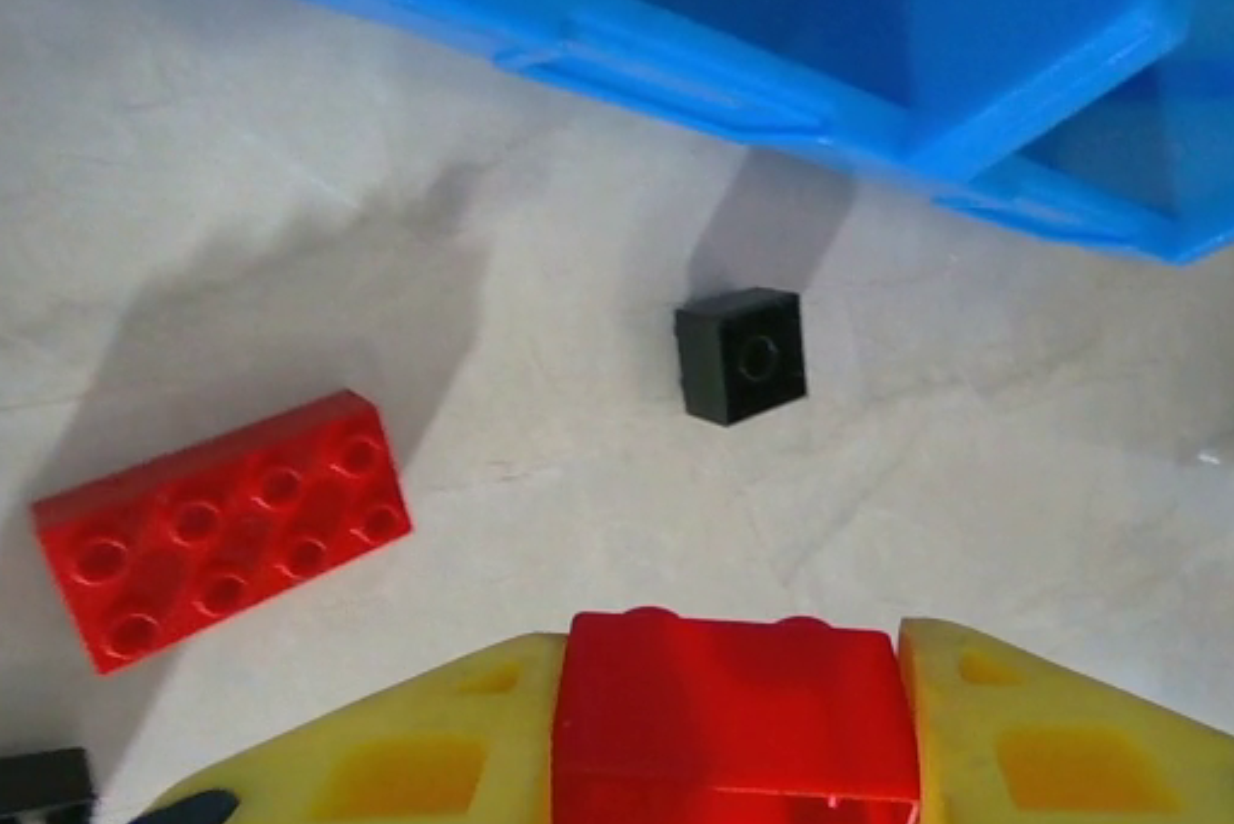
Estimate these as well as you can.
- is the red block @ (175,542) thinner than 0.6 in across
Write 1 for yes and 0 for no.
- 0
